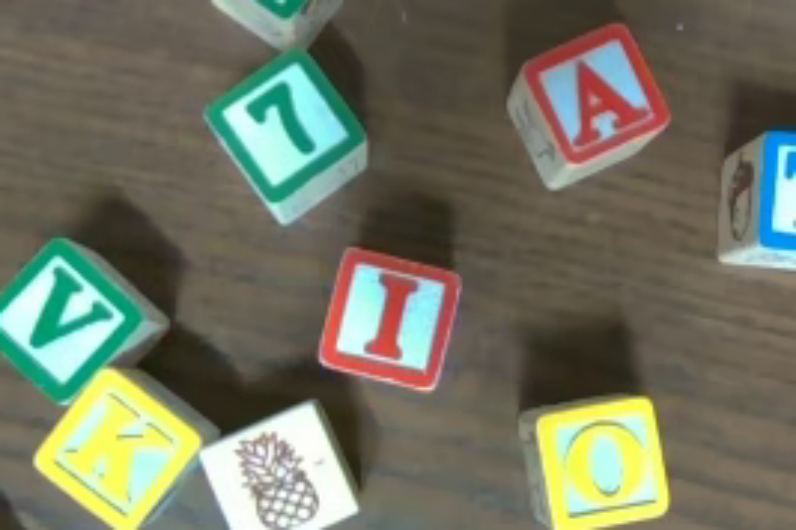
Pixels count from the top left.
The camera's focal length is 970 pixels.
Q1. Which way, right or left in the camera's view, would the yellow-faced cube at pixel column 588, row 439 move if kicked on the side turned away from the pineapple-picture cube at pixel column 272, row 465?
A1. left

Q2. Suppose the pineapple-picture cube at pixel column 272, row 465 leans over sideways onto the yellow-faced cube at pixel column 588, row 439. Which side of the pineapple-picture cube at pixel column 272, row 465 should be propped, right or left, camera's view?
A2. right

